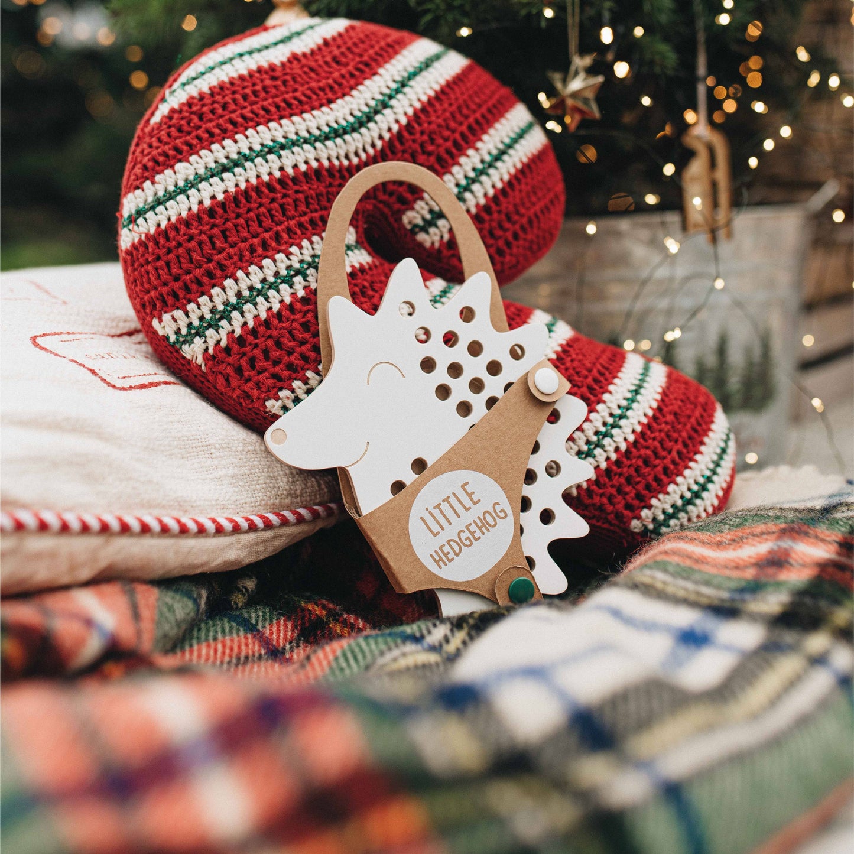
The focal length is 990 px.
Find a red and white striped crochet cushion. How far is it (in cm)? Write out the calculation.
Pixel: (278, 201)
Opposite edges: (153, 103), (730, 466)
Size in pixels = √((730 - 153)² + (466 - 103)²) = 682 px
Real size ≈ 39.2 cm
Distance = focal length · real size / size in pixels = 990 · 39.2 / 682 = 56.9 cm
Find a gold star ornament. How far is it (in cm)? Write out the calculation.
Pixel: (575, 92)
Opposite edges: (568, 130), (584, 55)
Size in pixels = √((584 - 568)² + (130 - 55)²) = 77 px
Real size ≈ 5.5 cm
Distance = focal length · real size / size in pixels = 990 · 5.5 / 77 = 70.7 cm
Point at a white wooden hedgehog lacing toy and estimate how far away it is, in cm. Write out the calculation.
Pixel: (435, 409)
Opposite edges: (347, 187), (510, 597)
Size in pixels = √((510 - 347)² + (597 - 187)²) = 441 px
Real size ≈ 23.9 cm
Distance = focal length · real size / size in pixels = 990 · 23.9 / 441 = 53.7 cm
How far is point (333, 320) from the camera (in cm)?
52.8
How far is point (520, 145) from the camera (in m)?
0.622
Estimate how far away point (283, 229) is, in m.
0.550
